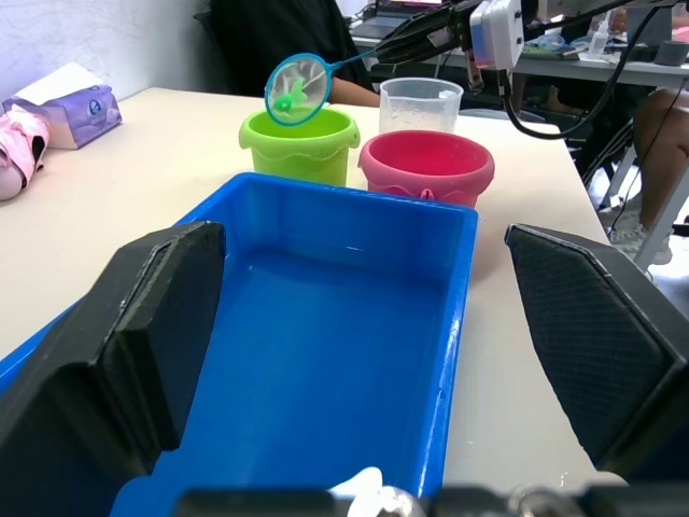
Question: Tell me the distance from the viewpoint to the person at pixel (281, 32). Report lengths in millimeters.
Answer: 904 millimeters

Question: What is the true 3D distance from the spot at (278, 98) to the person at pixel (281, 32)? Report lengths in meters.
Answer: 0.616 meters

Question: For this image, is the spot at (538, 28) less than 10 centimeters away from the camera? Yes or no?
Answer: no

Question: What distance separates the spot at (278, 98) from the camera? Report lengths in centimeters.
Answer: 39.2 centimeters

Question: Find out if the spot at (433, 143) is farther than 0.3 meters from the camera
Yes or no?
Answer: yes

